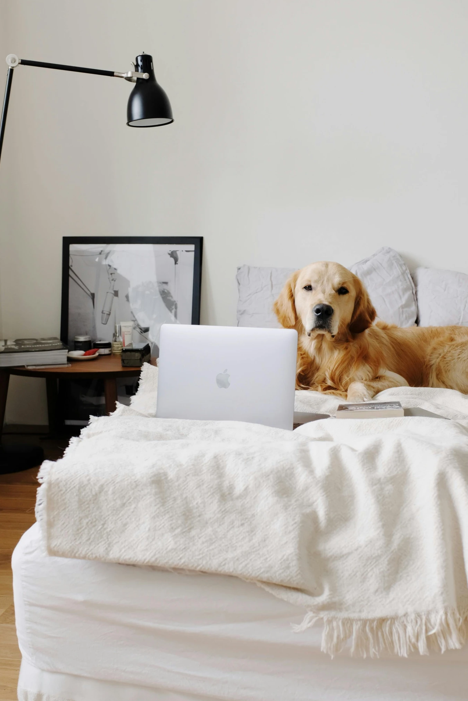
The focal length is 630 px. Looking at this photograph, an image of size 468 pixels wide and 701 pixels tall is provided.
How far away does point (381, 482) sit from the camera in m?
0.97

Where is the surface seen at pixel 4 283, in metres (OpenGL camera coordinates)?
(-1.11, 0.32, -3.08)

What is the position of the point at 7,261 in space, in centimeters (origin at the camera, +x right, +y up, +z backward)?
(-109, 43, -307)

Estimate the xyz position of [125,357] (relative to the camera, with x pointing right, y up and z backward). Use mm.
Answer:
(-444, -28, -2601)

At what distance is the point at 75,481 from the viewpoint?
3.25 ft

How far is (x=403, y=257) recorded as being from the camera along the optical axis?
2727 mm

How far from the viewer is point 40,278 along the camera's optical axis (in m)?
3.06

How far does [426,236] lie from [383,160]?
37cm

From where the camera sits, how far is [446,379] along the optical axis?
2162mm

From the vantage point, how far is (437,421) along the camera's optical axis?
1182mm

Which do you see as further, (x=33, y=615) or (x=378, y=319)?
(x=378, y=319)

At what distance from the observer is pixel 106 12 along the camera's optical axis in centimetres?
285

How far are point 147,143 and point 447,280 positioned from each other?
4.79 ft

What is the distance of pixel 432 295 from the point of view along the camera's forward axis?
2.46 metres

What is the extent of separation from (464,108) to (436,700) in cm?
238

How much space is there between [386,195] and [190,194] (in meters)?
0.87

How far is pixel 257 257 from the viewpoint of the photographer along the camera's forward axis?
9.36ft

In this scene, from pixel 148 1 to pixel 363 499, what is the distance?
2621 millimetres

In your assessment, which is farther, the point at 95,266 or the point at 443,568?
the point at 95,266

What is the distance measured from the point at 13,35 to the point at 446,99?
194cm

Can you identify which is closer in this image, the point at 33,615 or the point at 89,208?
the point at 33,615

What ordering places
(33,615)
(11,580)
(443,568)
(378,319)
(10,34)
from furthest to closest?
(10,34) > (378,319) > (11,580) > (33,615) > (443,568)

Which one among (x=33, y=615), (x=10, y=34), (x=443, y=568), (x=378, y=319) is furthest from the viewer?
(x=10, y=34)
